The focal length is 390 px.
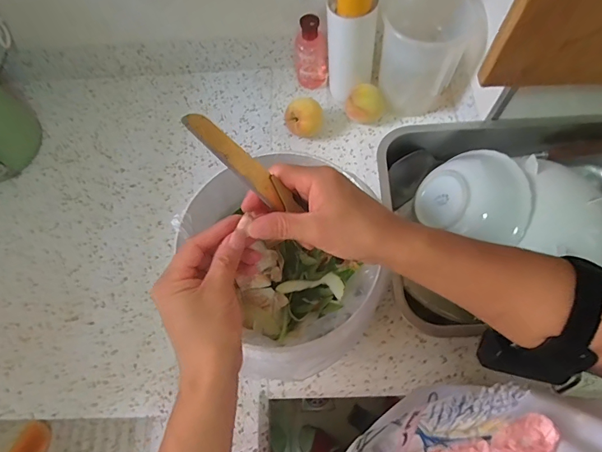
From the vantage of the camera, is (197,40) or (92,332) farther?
(197,40)

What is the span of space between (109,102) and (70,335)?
42.1 centimetres

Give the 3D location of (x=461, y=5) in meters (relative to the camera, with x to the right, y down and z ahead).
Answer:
(0.236, -0.325, 0.569)

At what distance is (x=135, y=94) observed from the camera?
28.57 inches

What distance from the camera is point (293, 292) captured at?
0.521 m

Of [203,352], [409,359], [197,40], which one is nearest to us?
[203,352]

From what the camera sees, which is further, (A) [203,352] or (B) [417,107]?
(B) [417,107]

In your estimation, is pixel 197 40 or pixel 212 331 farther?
pixel 197 40

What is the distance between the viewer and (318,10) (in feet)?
2.031

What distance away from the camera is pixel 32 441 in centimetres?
67.8

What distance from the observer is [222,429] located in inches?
10.83

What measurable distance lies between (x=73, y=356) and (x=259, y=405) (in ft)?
0.918

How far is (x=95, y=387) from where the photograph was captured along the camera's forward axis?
532 mm

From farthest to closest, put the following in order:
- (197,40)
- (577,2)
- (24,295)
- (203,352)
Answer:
(197,40) > (24,295) > (577,2) > (203,352)

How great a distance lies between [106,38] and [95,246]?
36.4cm

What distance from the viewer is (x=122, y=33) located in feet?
2.188

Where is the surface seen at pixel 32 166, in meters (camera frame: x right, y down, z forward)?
(-0.471, -0.104, 0.676)

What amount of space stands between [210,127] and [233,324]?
5.59 inches

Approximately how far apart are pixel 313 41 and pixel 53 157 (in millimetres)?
497

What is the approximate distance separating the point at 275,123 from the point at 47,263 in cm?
43.4

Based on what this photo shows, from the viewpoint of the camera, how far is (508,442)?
0.238 meters

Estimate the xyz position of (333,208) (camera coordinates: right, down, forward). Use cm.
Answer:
(2.4, -1.3, 28.4)

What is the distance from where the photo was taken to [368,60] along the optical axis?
0.624 meters
